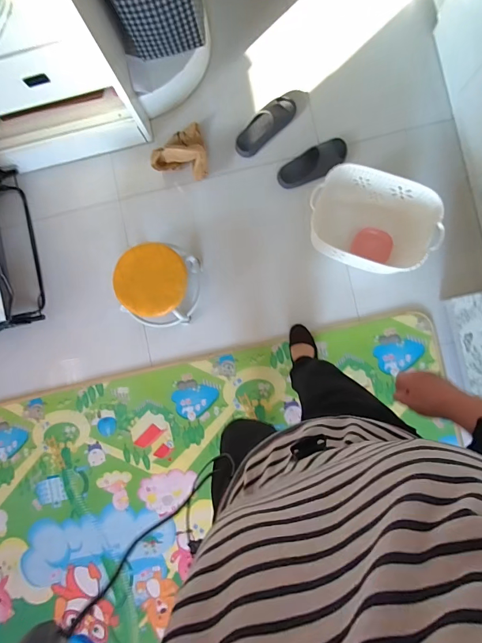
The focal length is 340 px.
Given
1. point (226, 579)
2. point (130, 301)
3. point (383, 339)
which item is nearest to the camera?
point (226, 579)

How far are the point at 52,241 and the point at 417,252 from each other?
4.404 ft

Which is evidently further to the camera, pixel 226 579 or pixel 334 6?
pixel 334 6

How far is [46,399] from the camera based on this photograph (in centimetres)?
130.1

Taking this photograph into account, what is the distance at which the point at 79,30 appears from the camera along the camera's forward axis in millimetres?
848

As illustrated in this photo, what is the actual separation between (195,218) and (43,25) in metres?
0.66

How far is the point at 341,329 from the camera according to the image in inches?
49.00

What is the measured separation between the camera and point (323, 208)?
1.17 m

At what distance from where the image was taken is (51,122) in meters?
1.23

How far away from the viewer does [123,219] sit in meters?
1.31

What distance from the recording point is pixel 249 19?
1.32m

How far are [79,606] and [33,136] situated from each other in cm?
174.9

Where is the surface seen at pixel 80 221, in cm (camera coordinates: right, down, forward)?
(-62.5, -38.7, 131.6)

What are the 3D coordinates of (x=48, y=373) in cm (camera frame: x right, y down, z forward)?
(-82.9, 22.2, 145.4)

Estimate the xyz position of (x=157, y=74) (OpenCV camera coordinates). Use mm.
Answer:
(-306, -899, 1233)

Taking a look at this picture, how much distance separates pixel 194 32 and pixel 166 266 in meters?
0.80

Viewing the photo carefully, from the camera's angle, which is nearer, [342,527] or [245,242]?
[342,527]

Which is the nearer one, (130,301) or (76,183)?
(130,301)

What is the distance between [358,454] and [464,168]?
4.339ft

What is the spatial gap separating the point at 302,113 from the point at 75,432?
1471 mm

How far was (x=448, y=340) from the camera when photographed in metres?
1.19

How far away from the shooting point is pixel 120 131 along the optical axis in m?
1.24

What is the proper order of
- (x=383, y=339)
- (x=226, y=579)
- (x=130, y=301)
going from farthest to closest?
(x=383, y=339) → (x=130, y=301) → (x=226, y=579)
